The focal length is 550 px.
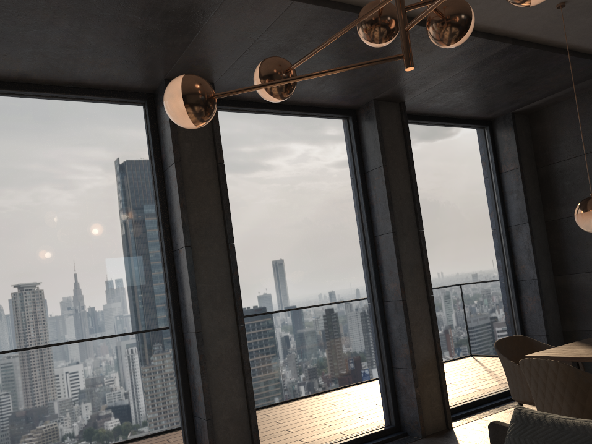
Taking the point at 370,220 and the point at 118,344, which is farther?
the point at 370,220

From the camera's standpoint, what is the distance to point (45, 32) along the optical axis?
315 centimetres

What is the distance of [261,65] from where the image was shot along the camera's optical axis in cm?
239

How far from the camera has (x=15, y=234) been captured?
11.6 ft

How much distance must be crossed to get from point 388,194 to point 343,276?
2.71ft

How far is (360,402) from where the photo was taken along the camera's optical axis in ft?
15.3

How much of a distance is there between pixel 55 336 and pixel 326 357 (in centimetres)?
214

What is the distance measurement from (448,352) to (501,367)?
0.79m

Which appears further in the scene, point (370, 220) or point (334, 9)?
point (370, 220)

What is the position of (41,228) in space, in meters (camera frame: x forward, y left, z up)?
(3.62, 1.68, -0.04)

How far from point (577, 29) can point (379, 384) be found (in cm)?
324

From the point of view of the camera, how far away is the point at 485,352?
558 centimetres

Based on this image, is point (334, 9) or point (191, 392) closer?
point (334, 9)

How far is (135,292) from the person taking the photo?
3.85 m

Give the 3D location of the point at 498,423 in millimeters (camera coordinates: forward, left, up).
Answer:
(2346, -892, -886)

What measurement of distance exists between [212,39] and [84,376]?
7.67 feet

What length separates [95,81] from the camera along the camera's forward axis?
3856 mm

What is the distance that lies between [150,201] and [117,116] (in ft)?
2.15

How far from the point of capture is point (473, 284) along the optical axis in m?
5.65

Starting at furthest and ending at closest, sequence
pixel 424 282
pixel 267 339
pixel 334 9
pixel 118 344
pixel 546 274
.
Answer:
pixel 546 274, pixel 424 282, pixel 267 339, pixel 118 344, pixel 334 9

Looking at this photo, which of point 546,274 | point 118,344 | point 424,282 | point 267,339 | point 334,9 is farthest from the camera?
point 546,274

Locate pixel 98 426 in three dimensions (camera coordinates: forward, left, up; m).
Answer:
(3.55, 1.32, -1.37)

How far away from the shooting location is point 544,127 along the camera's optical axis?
19.7 ft
